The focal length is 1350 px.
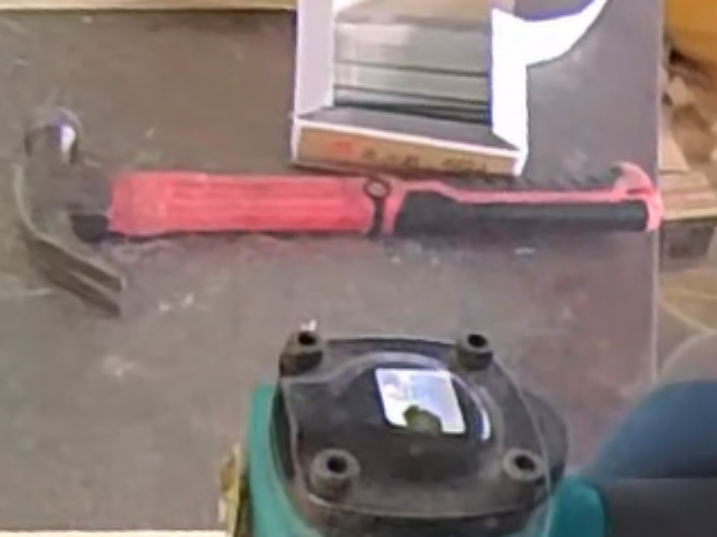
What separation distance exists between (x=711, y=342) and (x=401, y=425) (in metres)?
0.098

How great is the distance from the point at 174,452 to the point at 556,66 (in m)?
0.353

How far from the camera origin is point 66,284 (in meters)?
0.650

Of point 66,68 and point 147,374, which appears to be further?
point 66,68

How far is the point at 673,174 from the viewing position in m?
1.763

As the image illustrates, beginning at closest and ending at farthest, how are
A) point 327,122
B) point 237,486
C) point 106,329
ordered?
point 237,486 → point 106,329 → point 327,122

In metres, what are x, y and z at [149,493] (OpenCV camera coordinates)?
(-0.089, 0.096, 0.574)

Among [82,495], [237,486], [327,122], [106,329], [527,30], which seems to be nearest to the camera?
[237,486]

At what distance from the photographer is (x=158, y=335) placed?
63.6 cm

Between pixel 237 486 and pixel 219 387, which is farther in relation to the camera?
pixel 219 387

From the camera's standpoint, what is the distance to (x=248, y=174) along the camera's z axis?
2.267 ft

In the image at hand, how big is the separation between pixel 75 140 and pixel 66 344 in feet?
0.425

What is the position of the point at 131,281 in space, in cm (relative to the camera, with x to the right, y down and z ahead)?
(-11.1, 0.7, 65.5)

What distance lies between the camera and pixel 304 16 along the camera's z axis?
76.4 centimetres

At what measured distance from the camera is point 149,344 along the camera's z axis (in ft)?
2.073

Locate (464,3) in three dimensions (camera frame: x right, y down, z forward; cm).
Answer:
(6.5, -16.2, 82.6)

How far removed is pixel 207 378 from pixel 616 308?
0.212m

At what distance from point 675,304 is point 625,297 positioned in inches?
39.47

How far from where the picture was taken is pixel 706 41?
184.7 centimetres

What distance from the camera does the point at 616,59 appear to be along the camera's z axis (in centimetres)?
82.1

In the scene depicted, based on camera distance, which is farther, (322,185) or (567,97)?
(567,97)

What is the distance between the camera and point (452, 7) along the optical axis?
825 millimetres

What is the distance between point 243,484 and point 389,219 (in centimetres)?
41.4
